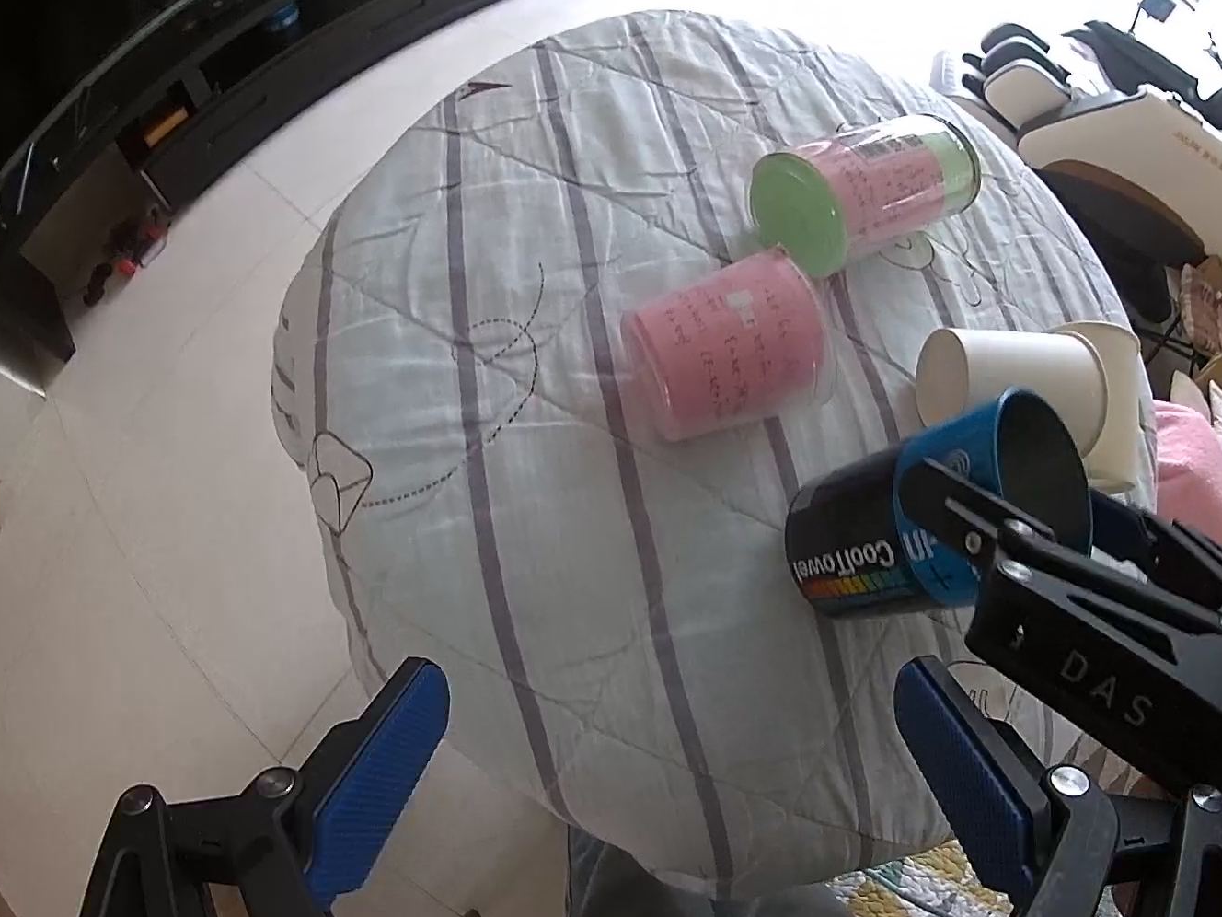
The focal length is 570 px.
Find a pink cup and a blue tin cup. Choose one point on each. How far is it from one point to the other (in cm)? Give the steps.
Pink cup: at (728, 351), depth ≈ 19.3 cm
Blue tin cup: at (856, 554), depth ≈ 18.9 cm
Offset across the image ≈ 8.4 cm
Depth offset = 19.3 - 18.9 = 0.4 cm
Total distance = √(offset across the image² + depth offset²) = √(8.4² + 0.4²) = 8.4 cm
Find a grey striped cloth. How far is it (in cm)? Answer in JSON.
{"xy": [595, 584], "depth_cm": 21.8}
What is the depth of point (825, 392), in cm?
25.4
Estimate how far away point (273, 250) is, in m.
0.909
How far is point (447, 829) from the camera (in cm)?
77.4
